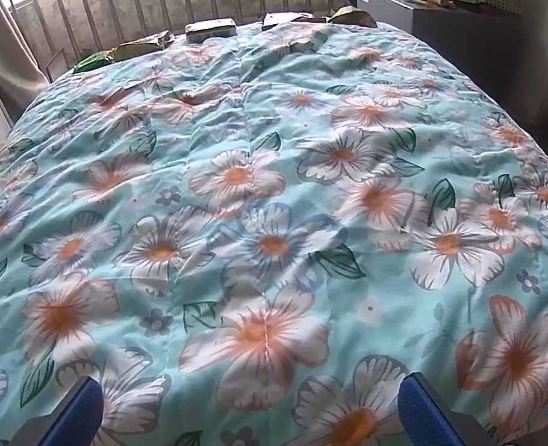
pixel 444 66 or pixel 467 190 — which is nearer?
pixel 467 190

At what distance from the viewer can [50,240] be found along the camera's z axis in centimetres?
23.8

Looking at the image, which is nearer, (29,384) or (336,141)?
(29,384)

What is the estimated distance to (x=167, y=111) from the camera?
1.118 feet

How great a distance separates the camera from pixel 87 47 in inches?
79.59

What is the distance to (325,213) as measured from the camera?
0.744 feet

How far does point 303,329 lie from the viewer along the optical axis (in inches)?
6.78

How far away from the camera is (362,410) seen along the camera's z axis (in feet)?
0.489

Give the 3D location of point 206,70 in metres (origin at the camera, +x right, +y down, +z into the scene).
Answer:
(-0.077, -0.185, 0.417)

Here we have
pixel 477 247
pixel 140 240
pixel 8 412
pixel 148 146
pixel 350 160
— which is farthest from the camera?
pixel 148 146

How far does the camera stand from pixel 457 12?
1006 millimetres

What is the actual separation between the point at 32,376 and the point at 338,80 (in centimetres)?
37.8

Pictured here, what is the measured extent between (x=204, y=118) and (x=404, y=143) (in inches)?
7.02

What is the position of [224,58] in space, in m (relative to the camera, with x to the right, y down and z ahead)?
(-0.057, -0.207, 0.427)

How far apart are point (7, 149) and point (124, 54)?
239mm

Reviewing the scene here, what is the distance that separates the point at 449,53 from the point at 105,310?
135.1 cm

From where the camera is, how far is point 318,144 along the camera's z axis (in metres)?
0.271

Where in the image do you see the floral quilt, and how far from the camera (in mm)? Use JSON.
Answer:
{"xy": [250, 231], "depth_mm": 223}
